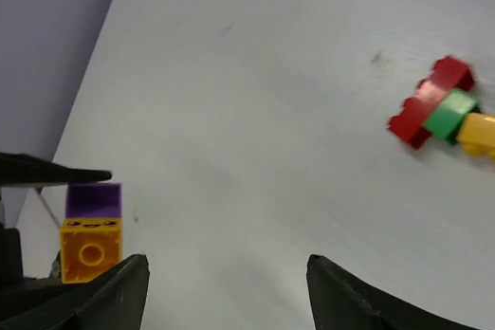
Reading this image like a line of English text, which would you reach first, the green brick seen at (445, 120) or the purple brick seen at (89, 199)?

The purple brick

To move the view from the green brick seen at (445, 120) over to the purple brick seen at (89, 199), should the frame pan left or right?

Left

Sweeping a ruler's edge top-to-bottom across the picture, which object does it meet first, the purple brick seen at (89, 199) or the red lego seen at (451, 73)?

The red lego

